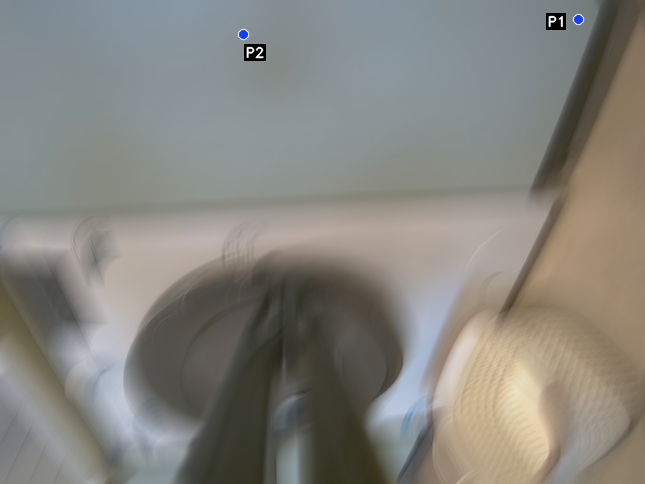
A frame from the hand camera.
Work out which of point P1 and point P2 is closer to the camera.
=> Point P2.
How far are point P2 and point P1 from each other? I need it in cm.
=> 39 cm.
